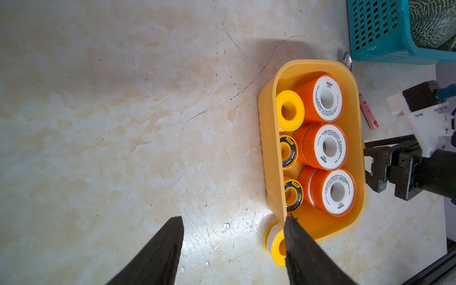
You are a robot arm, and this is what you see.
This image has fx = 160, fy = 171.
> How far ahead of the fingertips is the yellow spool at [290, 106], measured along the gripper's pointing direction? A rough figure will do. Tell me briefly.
Estimated 18 cm.
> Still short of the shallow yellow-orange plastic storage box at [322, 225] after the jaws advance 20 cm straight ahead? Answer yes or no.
No
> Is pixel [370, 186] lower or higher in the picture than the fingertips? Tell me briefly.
In the picture, pixel [370, 186] appears higher than the fingertips.
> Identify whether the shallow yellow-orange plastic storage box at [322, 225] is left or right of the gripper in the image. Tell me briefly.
Right, that's it.
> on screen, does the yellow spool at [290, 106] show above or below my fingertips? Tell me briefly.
In the 2D image, the yellow spool at [290, 106] is above the fingertips.
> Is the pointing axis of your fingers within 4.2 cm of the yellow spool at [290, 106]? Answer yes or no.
No
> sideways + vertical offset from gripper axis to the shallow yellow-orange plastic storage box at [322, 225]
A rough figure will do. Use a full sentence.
Move the gripper 15 cm to the right and 14 cm down.
